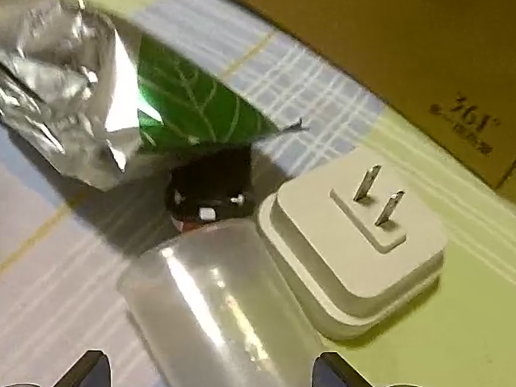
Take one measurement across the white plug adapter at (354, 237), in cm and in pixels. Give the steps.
Physical size ≈ 6.3 cm
Opposite edges: (312, 169), (399, 309)
Apparent size = √((399 − 312)² + (309 − 169)²) = 165 px
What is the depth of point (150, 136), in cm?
19.0
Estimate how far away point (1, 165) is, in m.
0.236
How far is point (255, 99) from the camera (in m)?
0.275
